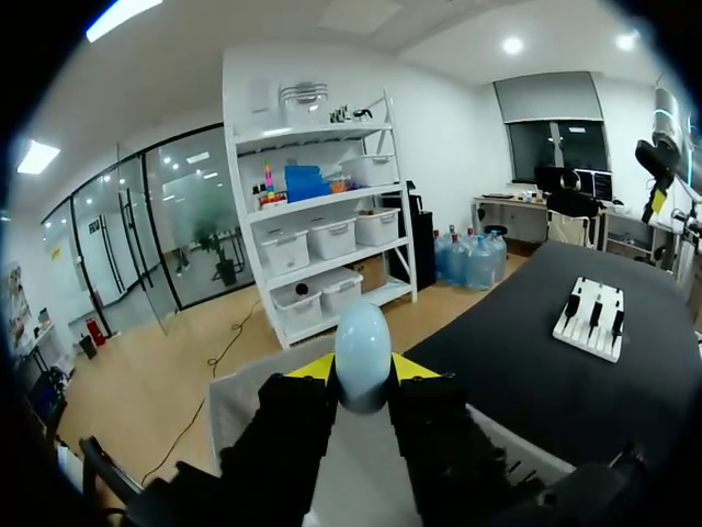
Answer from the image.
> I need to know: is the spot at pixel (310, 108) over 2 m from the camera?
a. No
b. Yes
a. No
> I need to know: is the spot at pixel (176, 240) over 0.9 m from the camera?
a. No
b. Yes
b. Yes
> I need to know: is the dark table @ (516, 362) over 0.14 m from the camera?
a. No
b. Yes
b. Yes
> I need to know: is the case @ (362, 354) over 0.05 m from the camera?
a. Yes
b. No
a. Yes
